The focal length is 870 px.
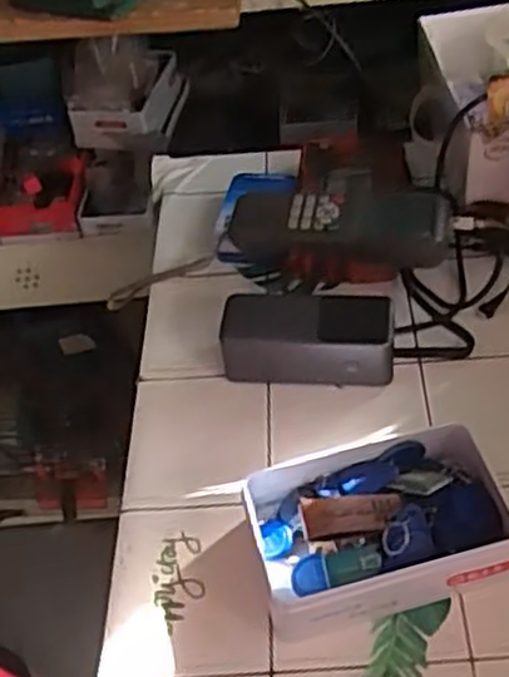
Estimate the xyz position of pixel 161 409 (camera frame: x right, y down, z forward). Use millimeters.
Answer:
(-70, 54, 667)

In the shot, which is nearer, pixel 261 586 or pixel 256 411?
pixel 261 586

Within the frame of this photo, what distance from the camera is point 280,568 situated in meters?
0.552

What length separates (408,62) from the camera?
115.9cm

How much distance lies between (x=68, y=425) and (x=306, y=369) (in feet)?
2.876

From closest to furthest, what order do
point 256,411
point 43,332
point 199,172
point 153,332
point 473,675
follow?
point 473,675 < point 256,411 < point 153,332 < point 199,172 < point 43,332

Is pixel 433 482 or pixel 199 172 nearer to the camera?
pixel 433 482

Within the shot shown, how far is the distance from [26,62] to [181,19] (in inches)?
14.03

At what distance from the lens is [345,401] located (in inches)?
25.58

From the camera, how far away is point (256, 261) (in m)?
0.745

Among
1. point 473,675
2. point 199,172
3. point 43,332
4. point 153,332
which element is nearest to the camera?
point 473,675

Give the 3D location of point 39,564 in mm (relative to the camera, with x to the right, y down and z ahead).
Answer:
(-338, 358, 1400)

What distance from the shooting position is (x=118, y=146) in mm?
1065

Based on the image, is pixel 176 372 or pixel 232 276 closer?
pixel 176 372

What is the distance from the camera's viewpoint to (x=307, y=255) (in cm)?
69.8

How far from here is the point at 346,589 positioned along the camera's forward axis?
499 millimetres

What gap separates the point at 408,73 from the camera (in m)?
1.159

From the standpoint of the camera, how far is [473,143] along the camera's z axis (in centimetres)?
68.0

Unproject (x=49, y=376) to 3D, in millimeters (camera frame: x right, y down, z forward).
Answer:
(-333, 63, 1444)

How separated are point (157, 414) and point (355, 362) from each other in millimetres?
155

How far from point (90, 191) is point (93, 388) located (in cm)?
48.7

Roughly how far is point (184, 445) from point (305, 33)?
0.743 m

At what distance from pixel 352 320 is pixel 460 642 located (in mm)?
242
